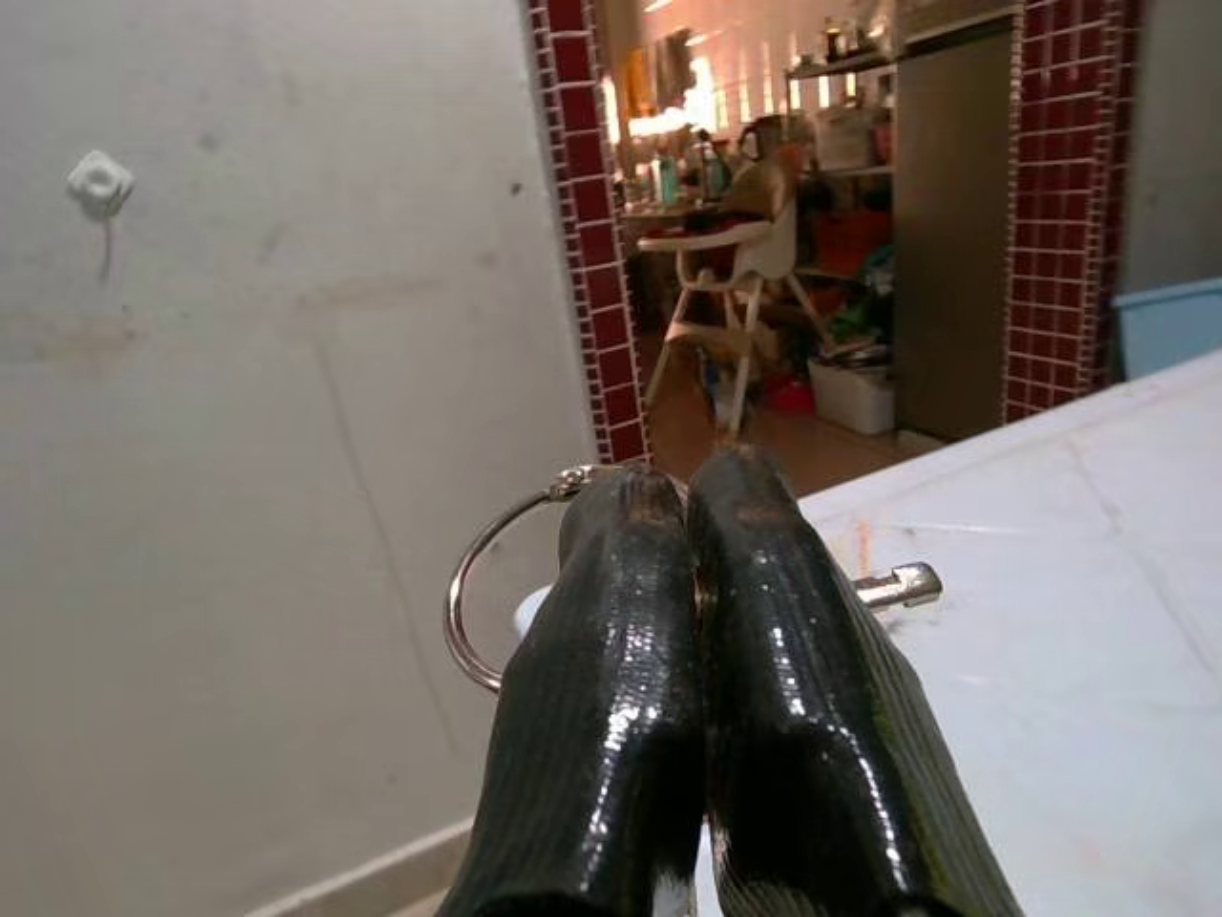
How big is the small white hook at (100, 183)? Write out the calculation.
Real size ≈ 5.8 cm
Opposite edges: (83, 209), (115, 162)
Size in the image = √((115 − 83)² + (209 − 162)²) = 57 px
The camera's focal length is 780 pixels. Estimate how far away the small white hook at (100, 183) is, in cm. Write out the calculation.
Distance from the camera = focal length × real size ÷ size in the image = 780 × 5.8 ÷ 57 = 79.4 cm
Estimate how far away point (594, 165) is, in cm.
89.4
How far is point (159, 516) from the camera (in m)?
0.843
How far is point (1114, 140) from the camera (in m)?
1.247
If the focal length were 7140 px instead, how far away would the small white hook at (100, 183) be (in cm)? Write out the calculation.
Distance from the camera = focal length × real size ÷ size in the image = 7140 × 5.8 ÷ 57 = 726.5 cm
